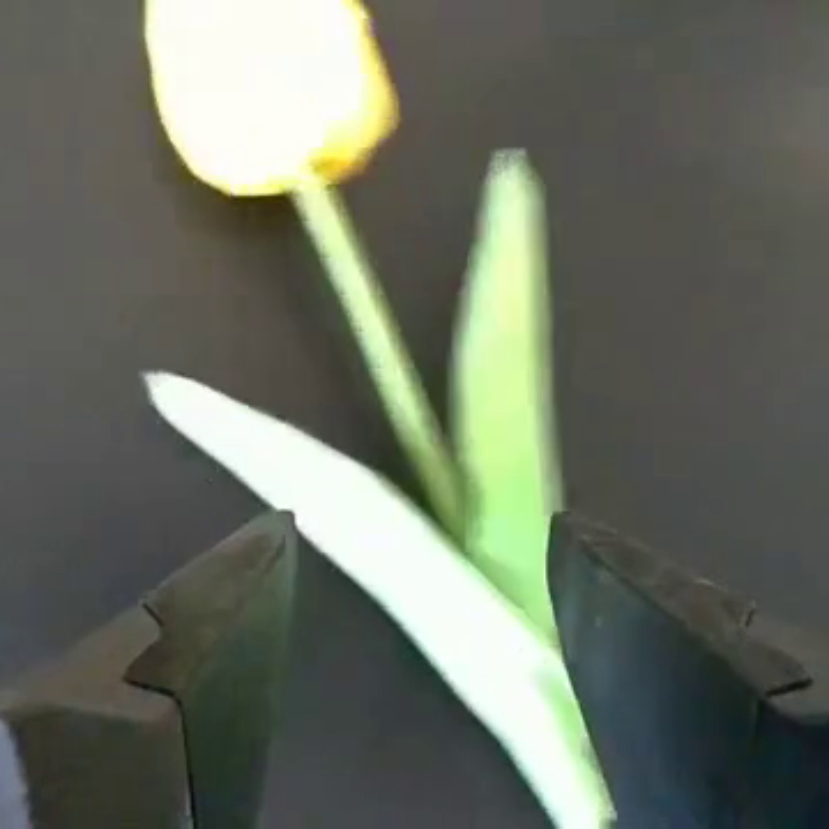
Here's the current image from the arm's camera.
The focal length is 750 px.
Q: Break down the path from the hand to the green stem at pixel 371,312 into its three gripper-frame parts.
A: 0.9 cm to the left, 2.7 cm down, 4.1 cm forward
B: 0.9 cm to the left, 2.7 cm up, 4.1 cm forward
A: B
